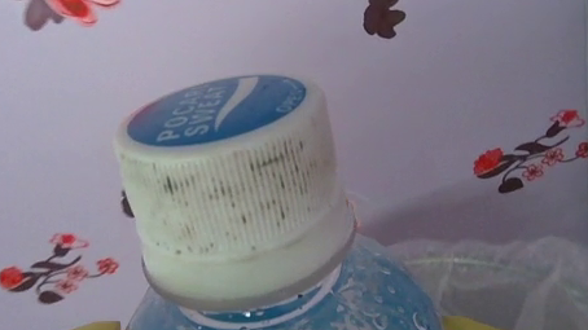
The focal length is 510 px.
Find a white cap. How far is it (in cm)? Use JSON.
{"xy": [235, 192], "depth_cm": 6.8}
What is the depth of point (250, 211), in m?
0.069
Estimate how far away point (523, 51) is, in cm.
41.0
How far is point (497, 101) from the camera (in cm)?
43.4
